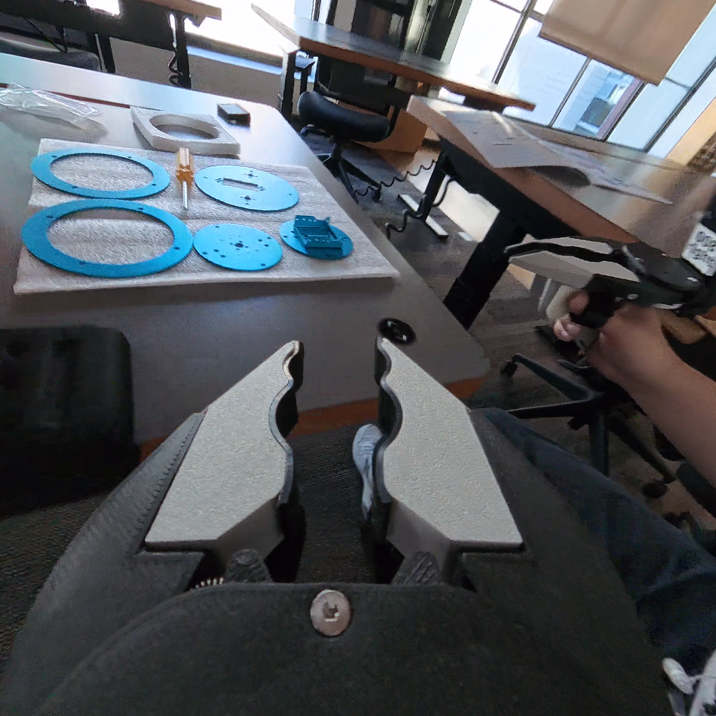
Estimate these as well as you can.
nearer of point (222, 320) and point (512, 87):
point (222, 320)
point (621, 484) distance from viewpoint:
123 cm
distance from point (512, 87) to point (87, 58):
436 cm
point (87, 58) range from camera:
135 cm
depth separation point (152, 89) to point (685, 211):
11 cm
estimated depth of point (240, 89):
287 cm
point-to-point distance point (621, 484)–point (152, 89):
170 cm
